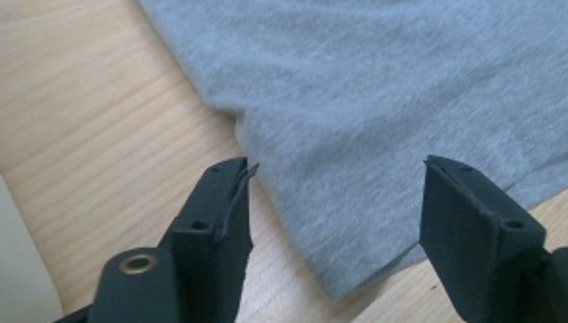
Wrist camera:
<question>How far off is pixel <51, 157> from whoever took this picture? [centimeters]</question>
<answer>19.6 cm</answer>
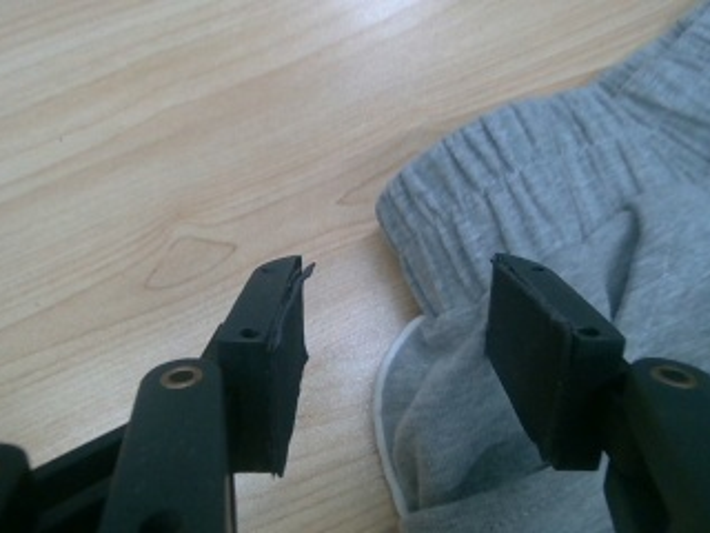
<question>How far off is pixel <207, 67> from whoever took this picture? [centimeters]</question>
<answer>18.6 cm</answer>
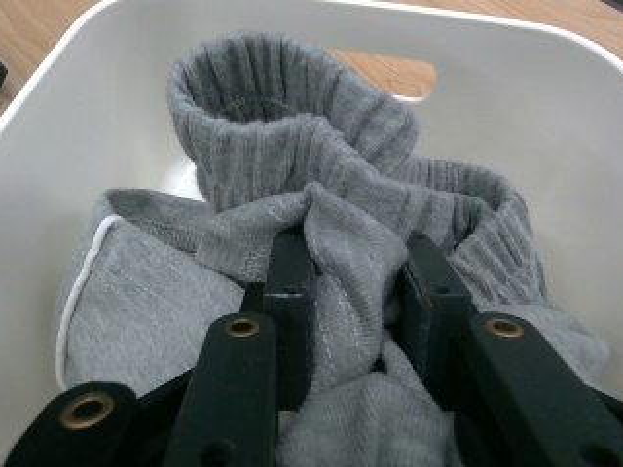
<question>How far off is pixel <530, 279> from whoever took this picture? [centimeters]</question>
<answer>11.7 cm</answer>
